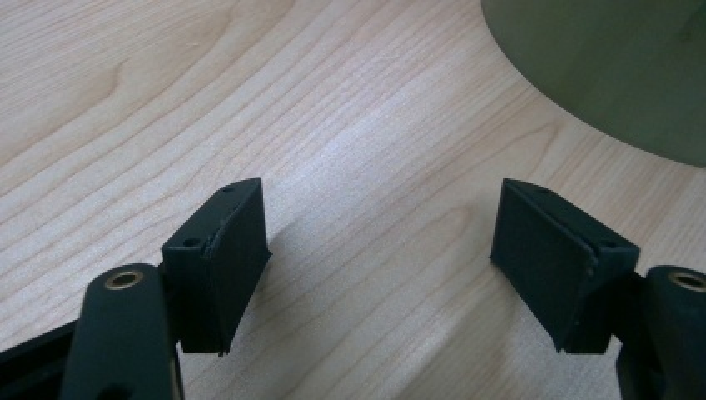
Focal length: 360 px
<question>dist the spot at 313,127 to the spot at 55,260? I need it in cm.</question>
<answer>8.7 cm</answer>
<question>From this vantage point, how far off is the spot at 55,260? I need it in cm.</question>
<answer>10.3 cm</answer>
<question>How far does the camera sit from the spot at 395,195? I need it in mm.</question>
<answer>113 mm</answer>
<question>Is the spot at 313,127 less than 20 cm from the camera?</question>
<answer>yes</answer>
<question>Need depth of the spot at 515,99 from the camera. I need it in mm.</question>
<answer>132 mm</answer>
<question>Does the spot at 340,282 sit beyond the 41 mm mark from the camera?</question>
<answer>yes</answer>
